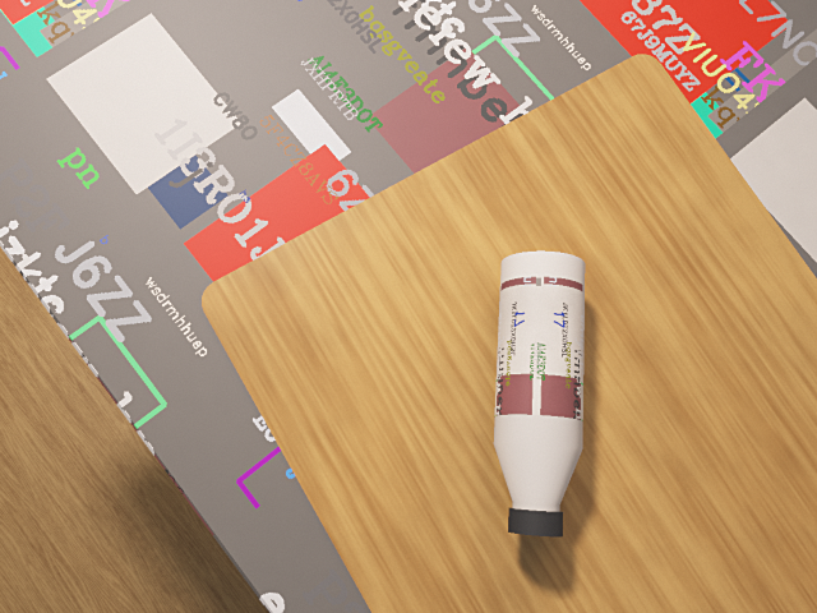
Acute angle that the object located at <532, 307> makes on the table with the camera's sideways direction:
86°
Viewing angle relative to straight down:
14°
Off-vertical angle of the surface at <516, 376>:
45°
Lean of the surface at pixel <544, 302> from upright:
80°
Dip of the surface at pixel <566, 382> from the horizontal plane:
23°
